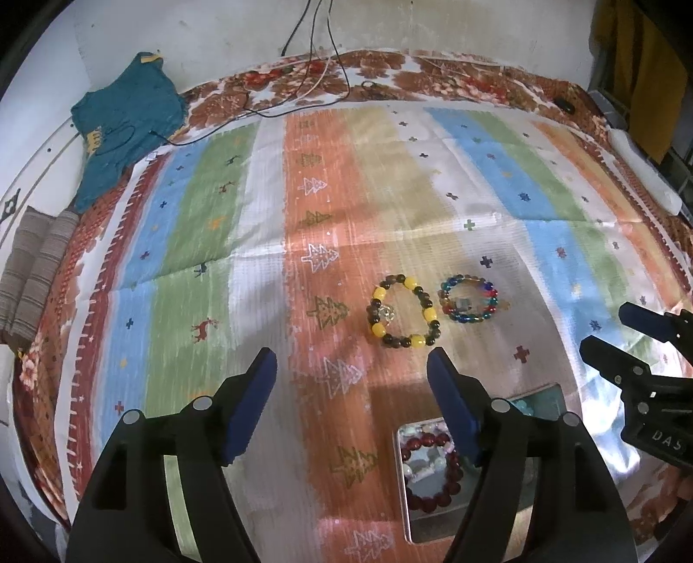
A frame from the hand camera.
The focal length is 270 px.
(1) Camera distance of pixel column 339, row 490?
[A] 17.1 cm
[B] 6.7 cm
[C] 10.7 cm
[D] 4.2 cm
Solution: [A] 17.1 cm
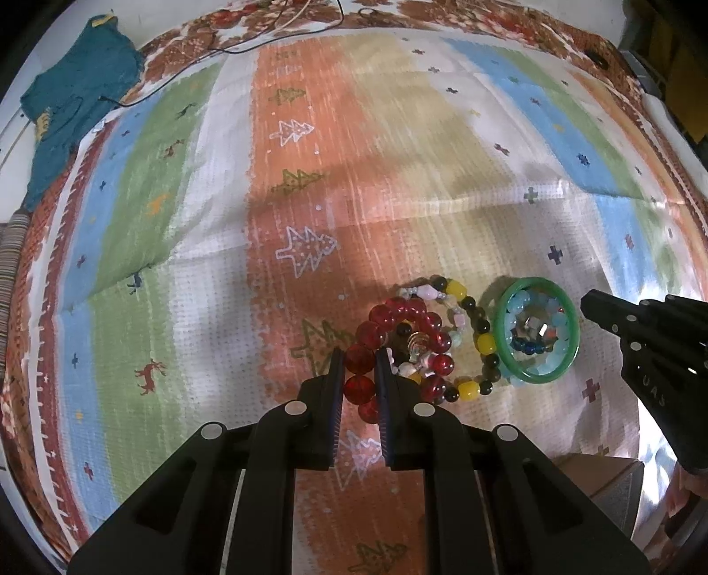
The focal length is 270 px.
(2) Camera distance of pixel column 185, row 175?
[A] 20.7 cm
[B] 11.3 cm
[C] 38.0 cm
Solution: [A] 20.7 cm
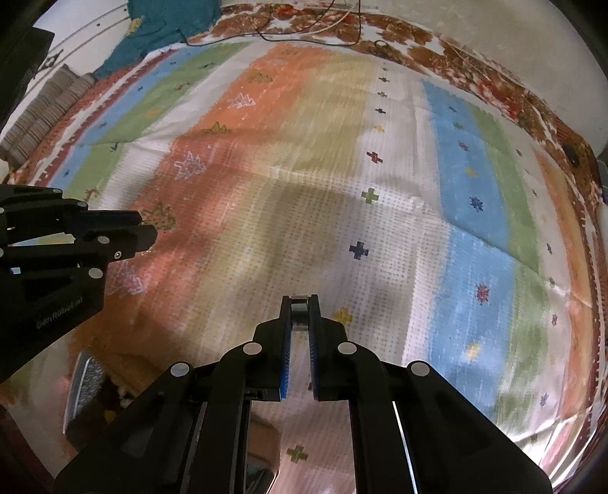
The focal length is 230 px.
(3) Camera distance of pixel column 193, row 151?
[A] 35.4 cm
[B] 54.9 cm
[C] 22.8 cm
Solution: [C] 22.8 cm
